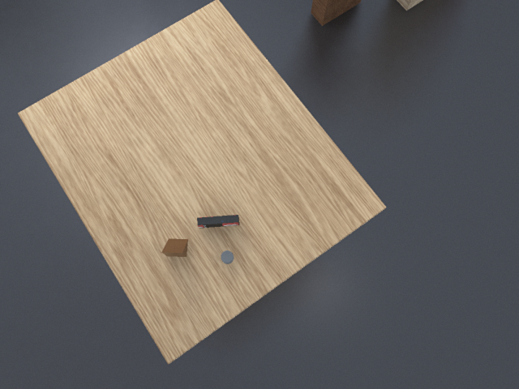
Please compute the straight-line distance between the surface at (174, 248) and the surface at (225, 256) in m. 0.124
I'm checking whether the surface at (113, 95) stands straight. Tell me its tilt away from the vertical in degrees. 90
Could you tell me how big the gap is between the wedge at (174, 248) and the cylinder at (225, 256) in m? 0.086
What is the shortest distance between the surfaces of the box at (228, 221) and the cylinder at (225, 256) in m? 0.065
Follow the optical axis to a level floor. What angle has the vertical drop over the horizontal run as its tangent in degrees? 74
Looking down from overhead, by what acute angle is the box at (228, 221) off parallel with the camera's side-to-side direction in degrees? 4
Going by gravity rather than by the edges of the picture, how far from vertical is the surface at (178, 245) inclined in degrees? 35
